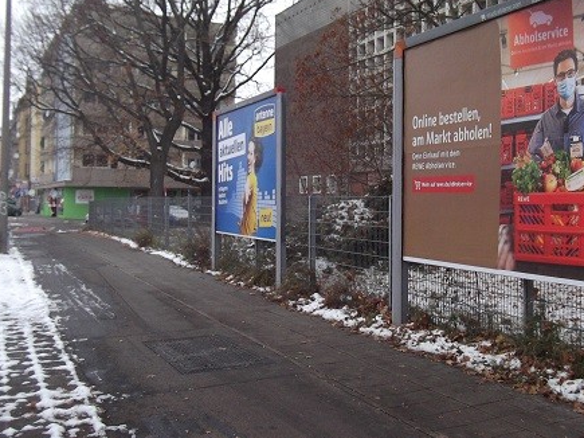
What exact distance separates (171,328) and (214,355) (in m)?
1.75

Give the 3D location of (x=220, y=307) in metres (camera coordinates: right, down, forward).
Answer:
(-1.13, 1.39, 11.12)

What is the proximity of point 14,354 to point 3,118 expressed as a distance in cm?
1580

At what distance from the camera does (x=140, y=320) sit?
10.1 m

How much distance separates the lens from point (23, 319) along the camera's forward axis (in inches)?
399

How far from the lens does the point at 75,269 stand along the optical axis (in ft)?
54.0

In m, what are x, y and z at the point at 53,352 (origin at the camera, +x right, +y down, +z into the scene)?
(-2.71, 1.51, 7.97)

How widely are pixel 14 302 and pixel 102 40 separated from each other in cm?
1856

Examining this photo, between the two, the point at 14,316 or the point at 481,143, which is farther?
the point at 14,316

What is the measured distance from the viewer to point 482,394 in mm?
6253

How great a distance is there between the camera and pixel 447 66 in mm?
8037

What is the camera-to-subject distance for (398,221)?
8.87 m

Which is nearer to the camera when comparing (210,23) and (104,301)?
(104,301)

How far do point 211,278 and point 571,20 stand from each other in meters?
9.88

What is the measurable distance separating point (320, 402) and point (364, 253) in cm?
402

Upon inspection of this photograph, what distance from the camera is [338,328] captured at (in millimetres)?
9286

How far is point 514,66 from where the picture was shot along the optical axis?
693cm

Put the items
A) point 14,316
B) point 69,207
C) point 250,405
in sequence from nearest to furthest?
point 250,405 → point 14,316 → point 69,207

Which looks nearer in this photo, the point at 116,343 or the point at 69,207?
the point at 116,343

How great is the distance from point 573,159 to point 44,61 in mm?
27818

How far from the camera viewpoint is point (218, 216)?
15591 mm

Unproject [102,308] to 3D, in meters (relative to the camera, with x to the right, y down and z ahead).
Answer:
(-2.99, 1.40, 11.05)

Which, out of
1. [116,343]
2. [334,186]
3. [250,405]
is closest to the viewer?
[250,405]
